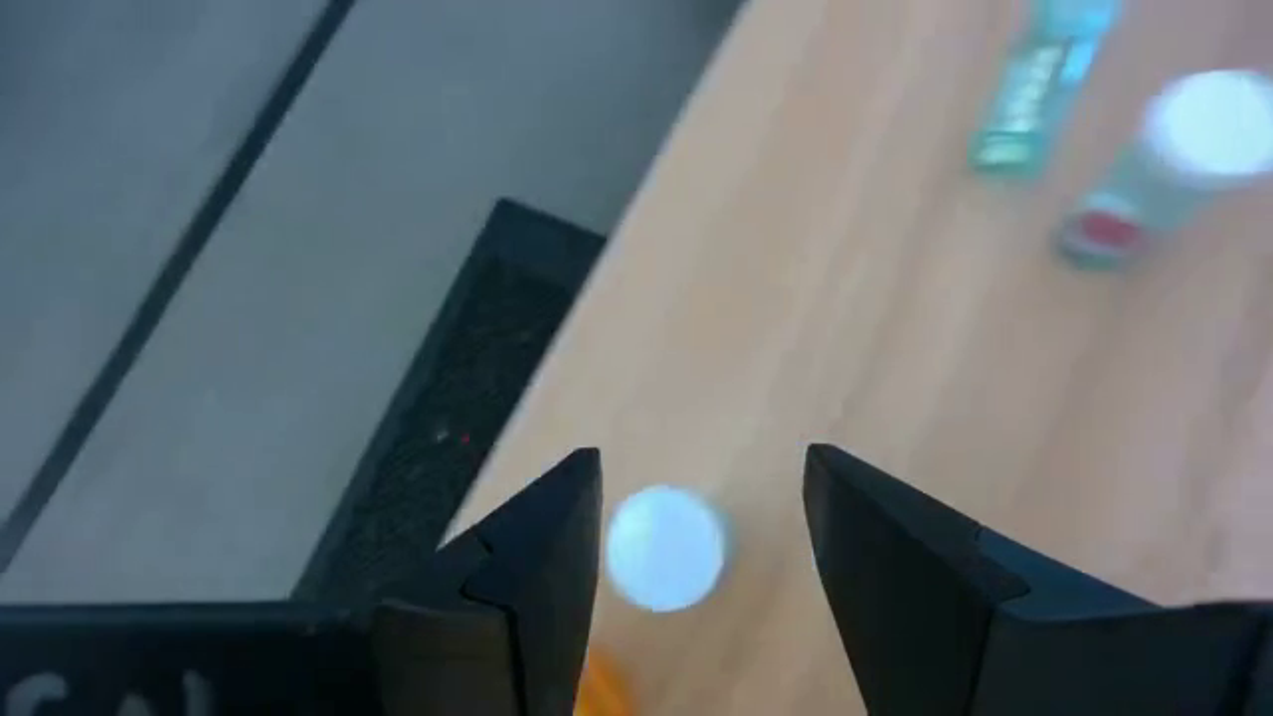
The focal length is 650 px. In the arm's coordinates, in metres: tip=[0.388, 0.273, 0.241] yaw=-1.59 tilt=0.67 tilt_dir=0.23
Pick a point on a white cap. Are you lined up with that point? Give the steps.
White cap: at (665, 536)
Going straight down, the gripper lands at: (738, 514)
Gap right in the picture ≈ -0.013 m
Gap up in the picture ≈ -0.009 m
Picture right, in the arm's axes = (cos(yaw), sin(yaw)) = (cos(-1.59), sin(-1.59)) = (-0.019, -1.000)
Picture up, in the arm's axes = (-sin(yaw), cos(yaw)) = (1.000, -0.019)
Move = gap right × picture right + gap up × picture up = -0.013 × (-0.019, -1.000) + (-0.009) × (1.000, -0.019) = (-0.009, 0.013) m
Target = tip + move = (0.388, 0.273) + (-0.009, 0.013) = (0.379, 0.286) m
Distance to move = √((-0.009)² + 0.013²) = 0.016 m
Lined up (within 0.02 m)? 0.016 < 0.02, so yes
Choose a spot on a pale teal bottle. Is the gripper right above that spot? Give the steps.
Pale teal bottle: at (1067, 56)
Going straight down, the gripper lands at: (738, 514)
Gap right in the picture ≈ 0.113 m
Gap up in the picture ≈ 0.141 m
Picture right, in the arm's axes = (cos(yaw), sin(yaw)) = (cos(-1.59), sin(-1.59)) = (-0.019, -1.000)
Picture up, in the arm's axes = (-sin(yaw), cos(yaw)) = (1.000, -0.019)
Move = gap right × picture right + gap up × picture up = 0.113 × (-0.019, -1.000) + 0.141 × (1.000, -0.019) = (0.139, -0.116) m
Target = tip + move = (0.388, 0.273) + (0.139, -0.116) = (0.527, 0.157) m
Distance to move = √(0.139² + (-0.116)²) = 0.181 m
Lined up (within 0.02 m)? 0.181 ≥ 0.02, so no
